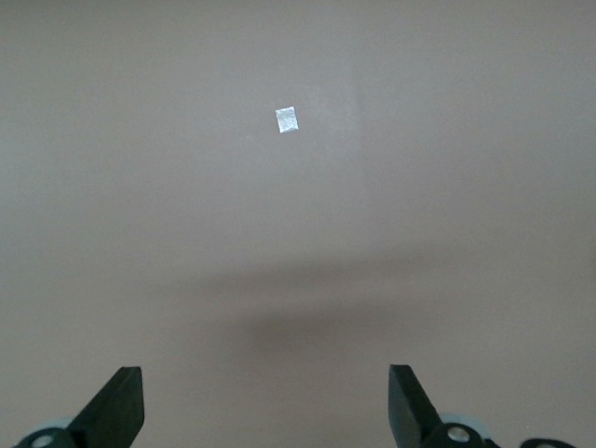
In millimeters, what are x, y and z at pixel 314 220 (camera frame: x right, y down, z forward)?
(22, -5, 548)

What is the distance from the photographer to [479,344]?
56.1 centimetres

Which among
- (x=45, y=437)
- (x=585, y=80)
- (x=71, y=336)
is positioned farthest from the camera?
(x=71, y=336)

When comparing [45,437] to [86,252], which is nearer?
[45,437]

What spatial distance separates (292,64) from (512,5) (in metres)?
0.284

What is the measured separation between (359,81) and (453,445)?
490 millimetres

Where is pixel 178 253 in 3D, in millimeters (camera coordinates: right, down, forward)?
(-161, 39, 557)

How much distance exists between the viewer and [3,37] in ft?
1.742

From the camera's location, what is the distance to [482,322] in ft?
1.830

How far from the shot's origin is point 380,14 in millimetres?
520

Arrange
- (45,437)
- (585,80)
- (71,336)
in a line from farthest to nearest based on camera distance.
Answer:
(71,336) > (585,80) > (45,437)

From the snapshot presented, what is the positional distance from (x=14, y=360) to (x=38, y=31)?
0.448m

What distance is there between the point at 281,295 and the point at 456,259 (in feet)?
0.774

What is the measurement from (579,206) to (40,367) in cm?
76.1

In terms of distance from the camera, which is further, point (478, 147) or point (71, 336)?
point (71, 336)

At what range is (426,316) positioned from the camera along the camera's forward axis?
1.832ft

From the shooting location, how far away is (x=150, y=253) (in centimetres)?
55.8

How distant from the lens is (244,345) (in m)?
0.568

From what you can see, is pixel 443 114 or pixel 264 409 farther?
pixel 264 409

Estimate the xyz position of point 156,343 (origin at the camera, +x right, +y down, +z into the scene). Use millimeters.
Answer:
(-194, 163, 571)

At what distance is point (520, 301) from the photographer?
55.4 cm

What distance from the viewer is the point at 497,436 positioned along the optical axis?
1.871 feet

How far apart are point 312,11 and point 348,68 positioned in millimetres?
84
